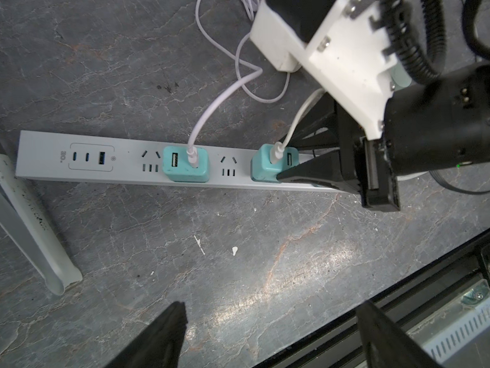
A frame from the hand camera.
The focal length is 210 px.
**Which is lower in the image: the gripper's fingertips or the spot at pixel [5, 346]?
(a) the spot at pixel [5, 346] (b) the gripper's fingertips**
a

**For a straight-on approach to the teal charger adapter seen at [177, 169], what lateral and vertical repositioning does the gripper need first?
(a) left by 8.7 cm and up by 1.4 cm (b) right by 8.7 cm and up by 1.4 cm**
a

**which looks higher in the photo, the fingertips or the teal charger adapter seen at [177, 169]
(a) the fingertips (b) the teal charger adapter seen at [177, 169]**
b

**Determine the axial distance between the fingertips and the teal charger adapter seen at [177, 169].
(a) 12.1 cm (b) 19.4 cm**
a

